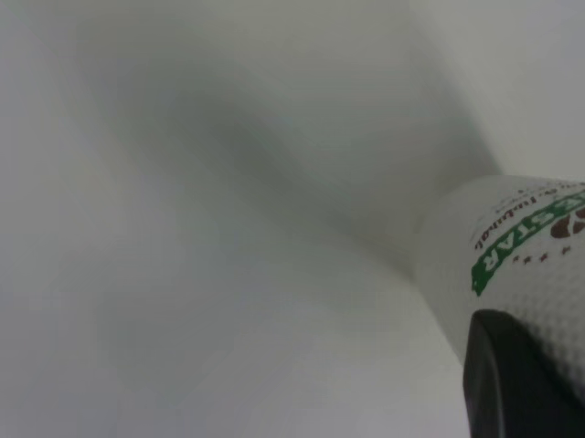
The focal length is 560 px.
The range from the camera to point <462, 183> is 23.7 cm.
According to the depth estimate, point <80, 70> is 21.2 cm from the camera.
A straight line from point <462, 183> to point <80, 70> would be 15.8 cm long.
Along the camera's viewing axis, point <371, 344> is 24.4 cm out.
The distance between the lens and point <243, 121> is 22.2 cm.
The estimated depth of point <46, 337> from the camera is 22.6 cm.
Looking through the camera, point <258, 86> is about 22.1 cm away.
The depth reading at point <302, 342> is 24.0 cm.
